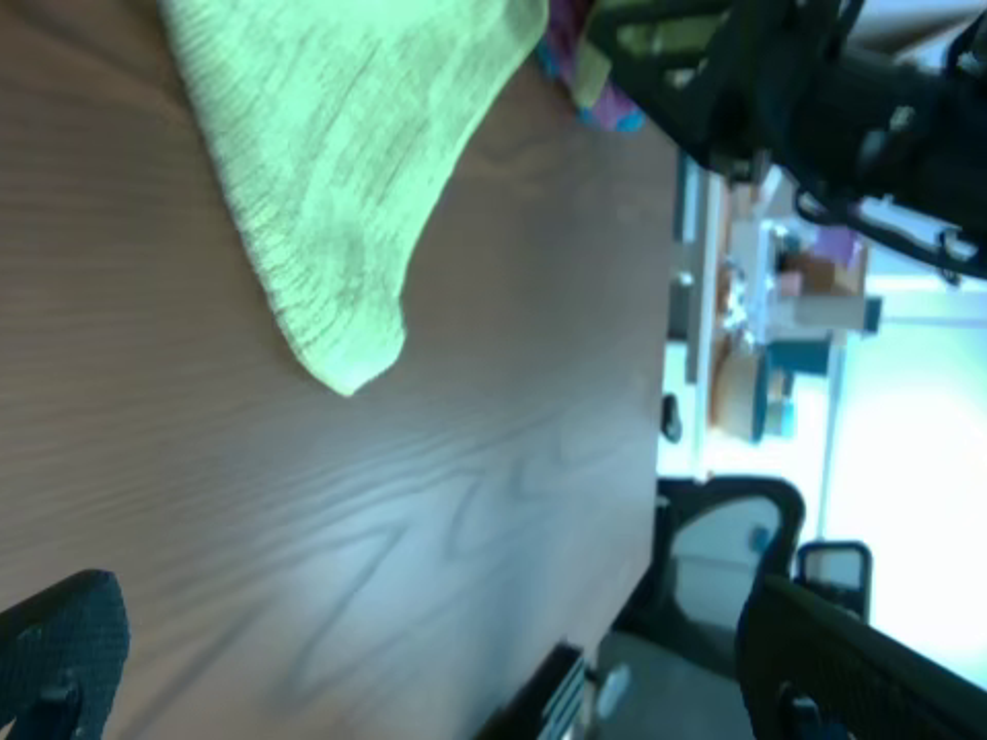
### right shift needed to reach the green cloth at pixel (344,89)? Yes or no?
No

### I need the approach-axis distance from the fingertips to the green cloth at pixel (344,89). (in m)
0.229

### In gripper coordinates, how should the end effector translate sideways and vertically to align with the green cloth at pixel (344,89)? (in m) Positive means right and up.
[-0.033, 0.056]

